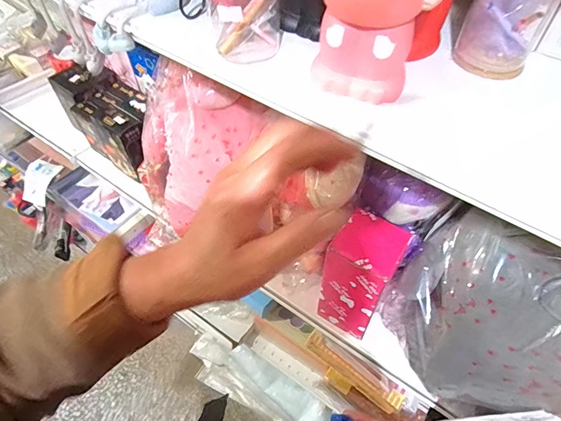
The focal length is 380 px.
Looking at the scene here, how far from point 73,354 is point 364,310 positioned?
1.201 feet

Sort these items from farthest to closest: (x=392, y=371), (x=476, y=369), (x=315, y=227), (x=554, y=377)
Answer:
1. (x=392, y=371)
2. (x=476, y=369)
3. (x=554, y=377)
4. (x=315, y=227)

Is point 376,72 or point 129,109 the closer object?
point 376,72

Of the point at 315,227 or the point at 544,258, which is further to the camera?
the point at 544,258

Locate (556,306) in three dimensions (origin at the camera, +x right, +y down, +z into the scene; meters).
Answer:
(0.279, 0.096, 0.375)

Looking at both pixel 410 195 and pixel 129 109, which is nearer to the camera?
pixel 410 195

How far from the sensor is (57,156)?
1.182 m

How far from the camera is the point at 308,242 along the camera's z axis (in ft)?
0.751

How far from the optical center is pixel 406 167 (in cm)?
29.2

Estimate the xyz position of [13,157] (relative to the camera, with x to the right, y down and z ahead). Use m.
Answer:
(-0.815, -0.161, 1.211)

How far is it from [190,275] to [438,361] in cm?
39.2

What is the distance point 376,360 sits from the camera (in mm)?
589

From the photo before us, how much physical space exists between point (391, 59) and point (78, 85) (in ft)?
2.374

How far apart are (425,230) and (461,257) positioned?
0.261 feet

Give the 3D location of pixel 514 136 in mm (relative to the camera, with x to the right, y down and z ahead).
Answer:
(209, -66, 332)

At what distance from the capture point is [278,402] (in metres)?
0.955

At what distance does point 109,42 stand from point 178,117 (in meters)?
0.183

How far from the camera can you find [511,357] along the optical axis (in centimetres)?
41.0

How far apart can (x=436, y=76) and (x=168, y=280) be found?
300mm

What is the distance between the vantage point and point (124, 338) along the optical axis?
0.948 ft

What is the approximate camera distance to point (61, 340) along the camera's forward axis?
0.272 m

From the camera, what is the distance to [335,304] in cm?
56.6

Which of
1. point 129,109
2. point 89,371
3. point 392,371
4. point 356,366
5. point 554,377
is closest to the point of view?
point 89,371
